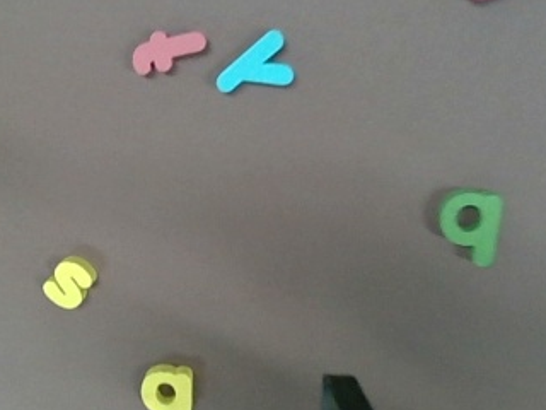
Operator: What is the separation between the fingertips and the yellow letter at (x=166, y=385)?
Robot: About 18 cm from the yellow letter at (x=166, y=385).
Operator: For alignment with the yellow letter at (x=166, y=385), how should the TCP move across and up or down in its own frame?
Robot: Move the gripper 1 cm to the right and 8 cm down.
